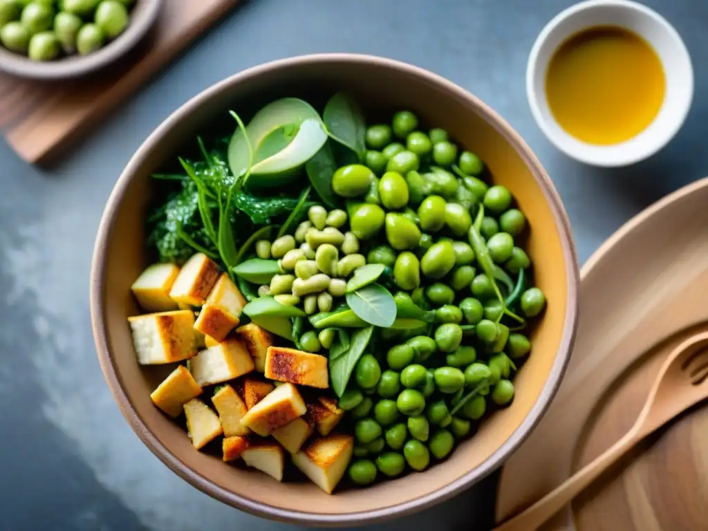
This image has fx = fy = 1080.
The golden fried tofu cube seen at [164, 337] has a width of 0.023 m.
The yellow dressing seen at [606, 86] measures 0.050 m across.
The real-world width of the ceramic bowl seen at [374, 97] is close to 0.178 m.
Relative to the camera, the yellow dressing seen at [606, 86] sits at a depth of 0.466 m.
